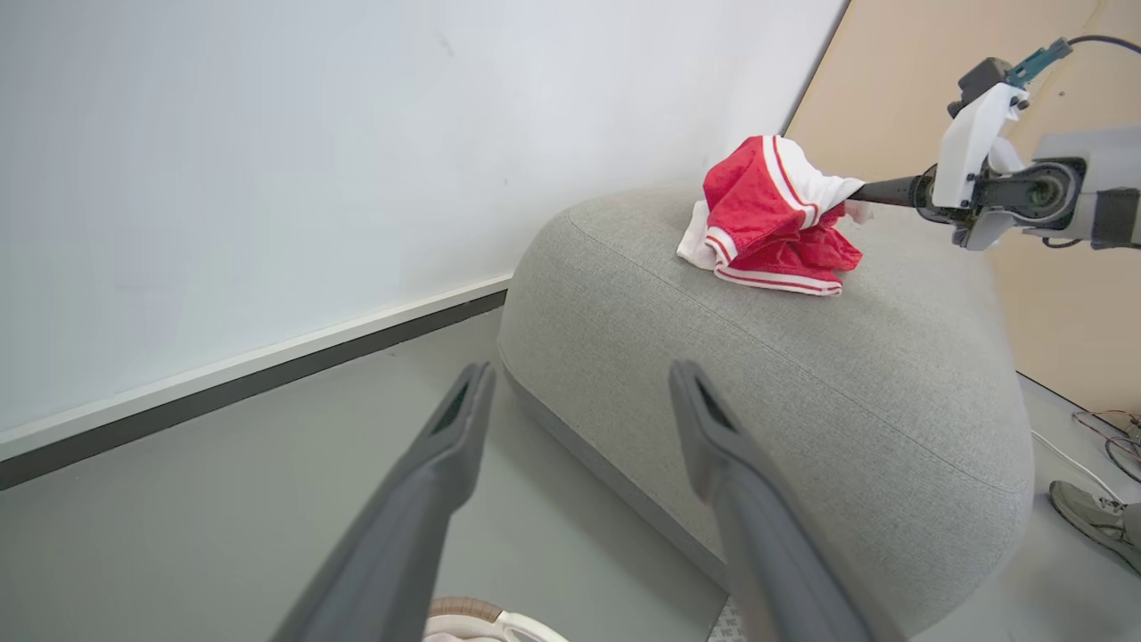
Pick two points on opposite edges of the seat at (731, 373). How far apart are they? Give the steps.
Actual size ~ 54.4 cm
Endpoints: (504, 307), (1034, 461)
Size in pixels = sqrt((1034 - 504)**2 + (461 - 307)**2) = 552 px
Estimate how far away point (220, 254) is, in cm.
44.7
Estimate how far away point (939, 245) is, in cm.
64.3
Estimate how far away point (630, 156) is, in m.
0.906
